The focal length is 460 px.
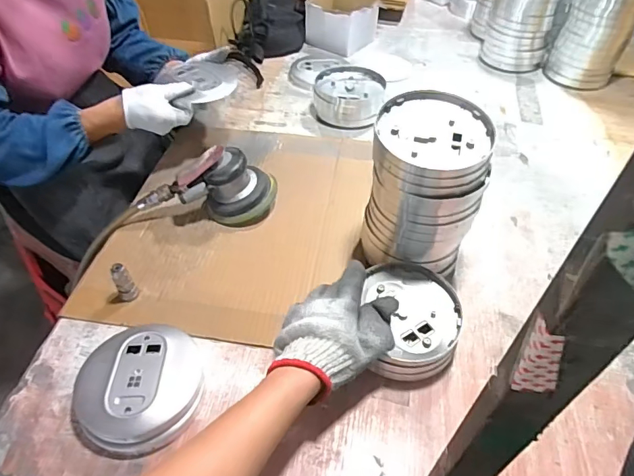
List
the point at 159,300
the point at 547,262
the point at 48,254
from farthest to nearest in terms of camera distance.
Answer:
the point at 48,254
the point at 547,262
the point at 159,300

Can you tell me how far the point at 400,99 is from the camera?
1.851 feet

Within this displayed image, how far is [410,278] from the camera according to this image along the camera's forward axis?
1.955 feet

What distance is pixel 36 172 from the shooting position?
0.694m

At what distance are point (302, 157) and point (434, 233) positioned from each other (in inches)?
12.29

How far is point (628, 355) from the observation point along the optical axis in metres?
0.556

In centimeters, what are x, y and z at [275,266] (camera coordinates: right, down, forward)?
(-5.8, 4.0, 65.0)

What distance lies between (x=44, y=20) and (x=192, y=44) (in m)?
0.894

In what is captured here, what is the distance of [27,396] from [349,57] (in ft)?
2.831

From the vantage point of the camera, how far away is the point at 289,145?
830 millimetres

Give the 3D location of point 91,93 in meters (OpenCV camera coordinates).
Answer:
(-0.372, -0.238, 0.765)

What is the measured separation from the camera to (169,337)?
1.758 ft

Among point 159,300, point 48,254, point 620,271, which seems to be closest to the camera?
point 620,271

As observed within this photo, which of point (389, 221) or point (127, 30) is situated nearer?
point (389, 221)

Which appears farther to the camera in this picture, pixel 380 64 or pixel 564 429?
pixel 380 64

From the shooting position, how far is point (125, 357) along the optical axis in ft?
1.695

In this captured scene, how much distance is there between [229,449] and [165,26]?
1.409m

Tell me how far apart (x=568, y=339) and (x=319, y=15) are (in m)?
0.983

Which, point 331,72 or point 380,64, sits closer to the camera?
point 331,72

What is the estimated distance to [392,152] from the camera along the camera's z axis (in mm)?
512

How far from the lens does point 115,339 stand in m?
0.532

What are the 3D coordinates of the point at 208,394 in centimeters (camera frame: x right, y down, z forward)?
(-12.3, 17.7, 52.5)

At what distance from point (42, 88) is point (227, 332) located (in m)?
0.463
